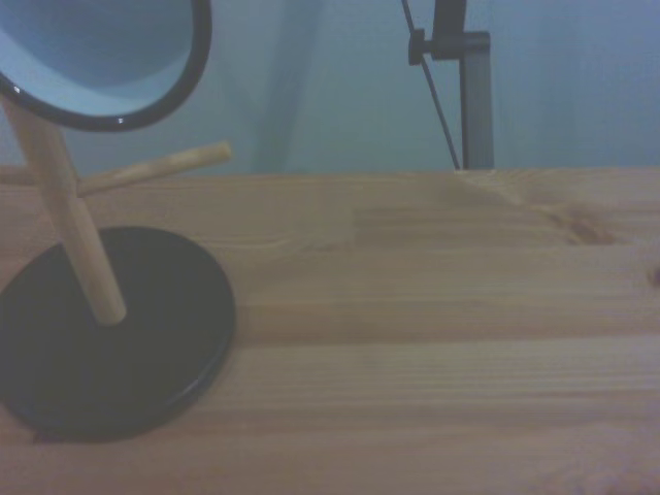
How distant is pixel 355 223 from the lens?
505 millimetres

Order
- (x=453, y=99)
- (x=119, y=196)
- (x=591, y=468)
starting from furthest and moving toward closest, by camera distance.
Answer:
(x=453, y=99) → (x=119, y=196) → (x=591, y=468)

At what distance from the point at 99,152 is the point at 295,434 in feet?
1.99

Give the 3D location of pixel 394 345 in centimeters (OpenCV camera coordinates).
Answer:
(4.5, 6.5, 43.1)

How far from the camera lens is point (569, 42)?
795 mm

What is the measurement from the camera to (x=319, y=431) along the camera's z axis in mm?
388

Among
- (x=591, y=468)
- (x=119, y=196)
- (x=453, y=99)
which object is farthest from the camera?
(x=453, y=99)

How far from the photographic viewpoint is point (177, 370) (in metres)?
0.40

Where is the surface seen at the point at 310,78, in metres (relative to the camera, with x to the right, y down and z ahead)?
(-0.022, -0.218, 0.804)

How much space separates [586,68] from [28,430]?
756 mm

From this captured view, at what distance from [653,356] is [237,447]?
0.28 m

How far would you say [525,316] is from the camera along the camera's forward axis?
0.45 meters

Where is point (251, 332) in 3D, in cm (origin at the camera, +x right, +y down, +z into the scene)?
(-5.3, 5.6, 43.5)

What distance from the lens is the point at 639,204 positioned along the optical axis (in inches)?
20.80

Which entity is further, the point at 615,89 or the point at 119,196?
the point at 615,89

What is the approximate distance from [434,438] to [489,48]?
0.40 meters

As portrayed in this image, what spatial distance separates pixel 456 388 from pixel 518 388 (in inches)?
1.58

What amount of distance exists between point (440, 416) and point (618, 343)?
140mm

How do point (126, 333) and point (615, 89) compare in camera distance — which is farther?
point (615, 89)

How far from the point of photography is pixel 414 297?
0.46 metres

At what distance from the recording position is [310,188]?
0.53m

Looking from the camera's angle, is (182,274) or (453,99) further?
(453,99)

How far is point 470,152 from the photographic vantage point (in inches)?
24.14
